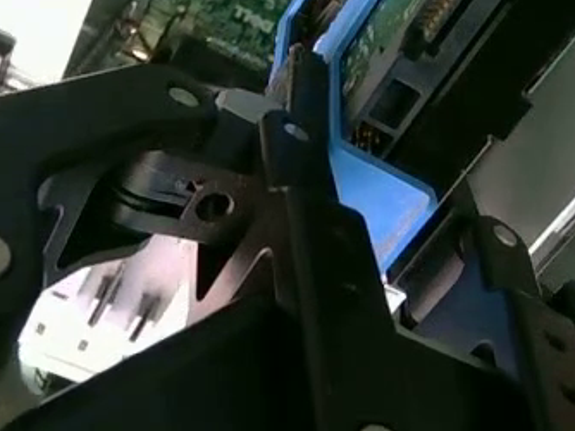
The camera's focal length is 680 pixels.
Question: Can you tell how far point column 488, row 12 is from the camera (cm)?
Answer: Approx. 12.6 centimetres

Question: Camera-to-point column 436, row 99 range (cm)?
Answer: Approx. 13.6 centimetres

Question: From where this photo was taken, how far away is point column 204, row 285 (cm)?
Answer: Approx. 11.3 centimetres

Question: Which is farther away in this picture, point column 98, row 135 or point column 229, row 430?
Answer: Point column 98, row 135

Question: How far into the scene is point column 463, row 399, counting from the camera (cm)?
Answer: Approx. 8.7 centimetres

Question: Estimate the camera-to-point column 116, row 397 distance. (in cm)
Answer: Approx. 6.8 centimetres

